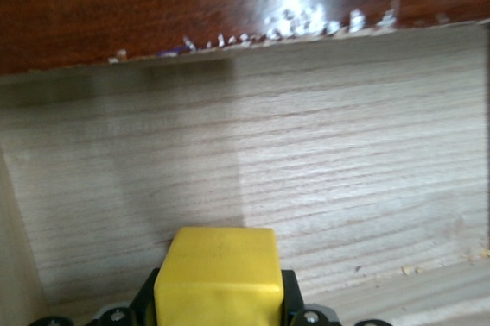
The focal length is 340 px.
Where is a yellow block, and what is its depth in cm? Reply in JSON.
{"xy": [219, 288], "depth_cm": 13.0}
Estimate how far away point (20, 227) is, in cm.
18.4
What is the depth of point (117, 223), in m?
0.193
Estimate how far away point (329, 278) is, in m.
0.218
